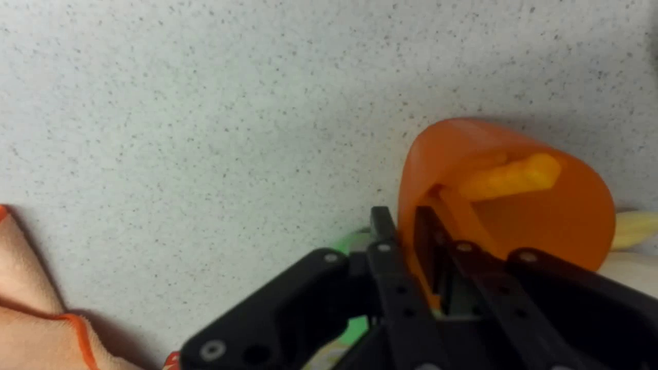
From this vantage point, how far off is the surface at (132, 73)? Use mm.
198 mm.
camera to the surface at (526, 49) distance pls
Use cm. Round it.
About 18 cm from the camera.
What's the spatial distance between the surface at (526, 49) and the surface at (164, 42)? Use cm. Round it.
Roughly 18 cm in a straight line.
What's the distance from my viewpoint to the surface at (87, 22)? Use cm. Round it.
That's 19 cm.
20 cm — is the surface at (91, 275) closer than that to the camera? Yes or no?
no
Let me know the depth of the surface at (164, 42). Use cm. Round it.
It's 19 cm away.
